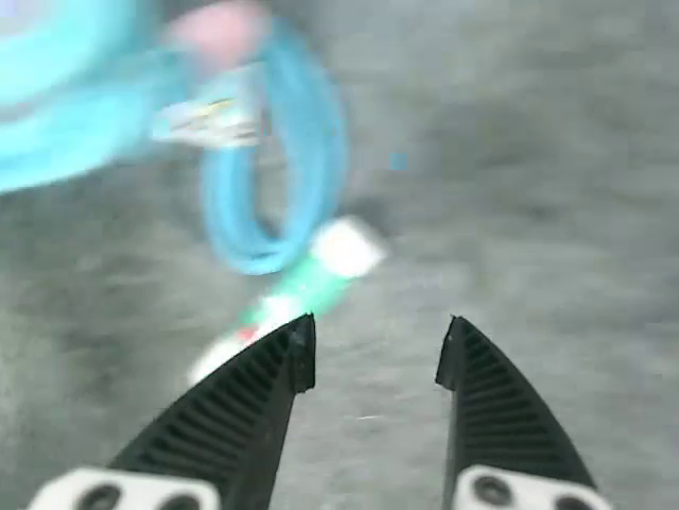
0.4 m: is the spot at pixel x=400, y=82 farther than that from the camera? True or false?
False
Depth to the stick at pixel x=288, y=302, please.
0.184 m
Between the stick at pixel x=288, y=302 and the spot at pixel x=430, y=464, how far is it?
0.087 m
How far from the spot at pixel x=125, y=396 is the spot at pixel x=417, y=308?
0.128 m
does the spot at pixel x=73, y=18 sit closer to the lens than the spot at pixel x=125, y=396 does
True or false?
True
0.23 m — is the spot at pixel x=246, y=151 closer than that to the camera? True or false?
True
For the log: distance between the spot at pixel x=400, y=82 and the spot at pixel x=168, y=213?
0.098 m
please estimate depth for the spot at pixel x=168, y=213
0.182 m
